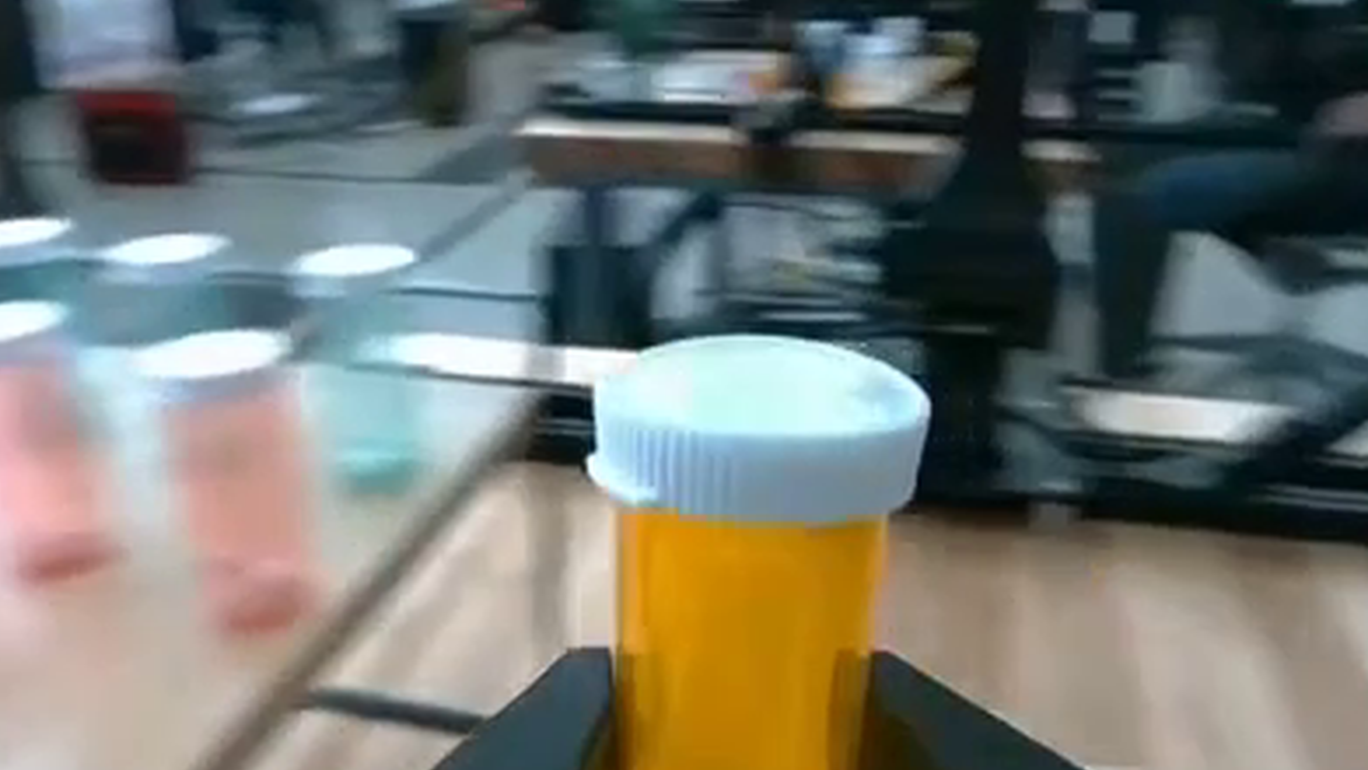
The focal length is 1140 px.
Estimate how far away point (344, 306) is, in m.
0.286
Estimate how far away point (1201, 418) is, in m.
0.611
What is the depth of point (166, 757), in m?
0.209
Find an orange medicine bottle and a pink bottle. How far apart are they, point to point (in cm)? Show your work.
Orange medicine bottle: pixel (757, 428), depth ≈ 8.1 cm
Pink bottle: pixel (222, 379), depth ≈ 22.5 cm
Difference across the image ≈ 9.4 cm
Depth difference = 22.5 - 8.1 = 14.4 cm
Total distance = sqrt(difference across the image^2 + depth difference^2) = sqrt(9.4^2 + 14.4^2) = 17.2 cm
